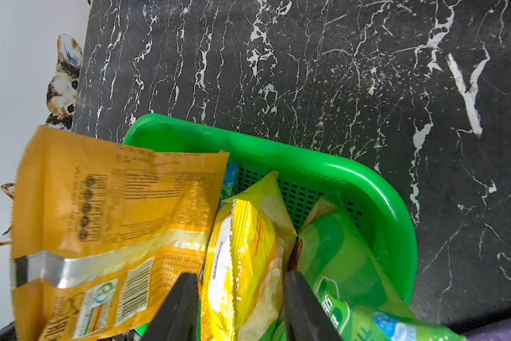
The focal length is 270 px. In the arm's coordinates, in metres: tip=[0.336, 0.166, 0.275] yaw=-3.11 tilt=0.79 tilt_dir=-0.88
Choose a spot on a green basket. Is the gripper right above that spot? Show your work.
Green basket: at (374, 202)
Spot straight below the gripper: (359, 206)
Error right in the image ≈ 0.024 m
Error up in the image ≈ 0.012 m
Image right, in the arm's axes = (cos(yaw), sin(yaw)) = (cos(-3.11), sin(-3.11)) = (-1.000, -0.032)
Image up, in the arm's axes = (-sin(yaw), cos(yaw)) = (0.032, -1.000)
Move = error right × image right + error up × image up = 0.024 × (-1.000, -0.032) + 0.012 × (0.032, -1.000) = (-0.024, -0.013) m
Goal = tip + move = (0.336, 0.166) + (-0.024, -0.013) = (0.312, 0.153) m
Distance to move = √((-0.024)² + (-0.013)²) = 0.027 m
Lined up (within 0.02 m)? 0.027 ≥ 0.02, so no
